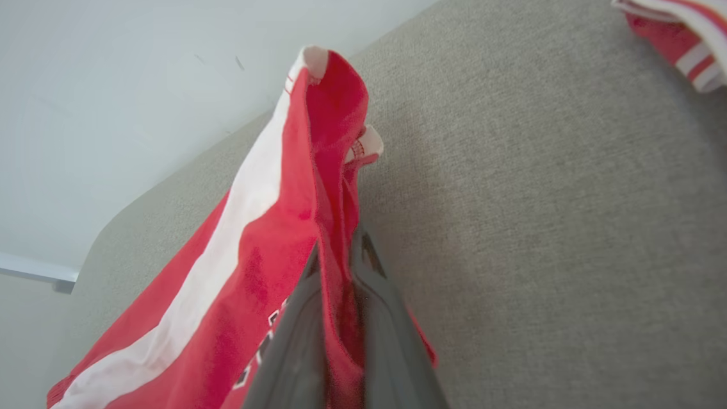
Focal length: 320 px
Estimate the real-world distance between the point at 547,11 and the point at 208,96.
~40.8 centimeters
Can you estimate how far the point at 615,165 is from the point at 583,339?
~6.2 centimeters
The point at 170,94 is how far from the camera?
~43.0 centimeters
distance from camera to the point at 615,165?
~11.3 centimeters
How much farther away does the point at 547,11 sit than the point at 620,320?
~7.0 centimeters
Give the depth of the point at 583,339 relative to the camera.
~9.8 centimeters
